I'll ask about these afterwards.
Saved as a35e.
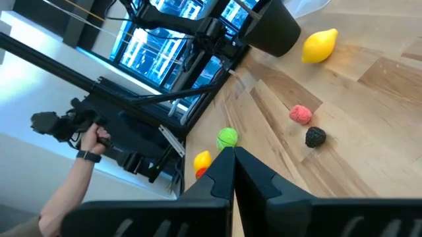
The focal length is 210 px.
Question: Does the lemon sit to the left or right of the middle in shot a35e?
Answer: Right.

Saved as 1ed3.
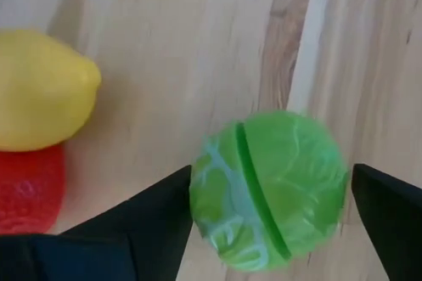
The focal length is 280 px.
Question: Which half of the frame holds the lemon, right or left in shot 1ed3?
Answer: Left.

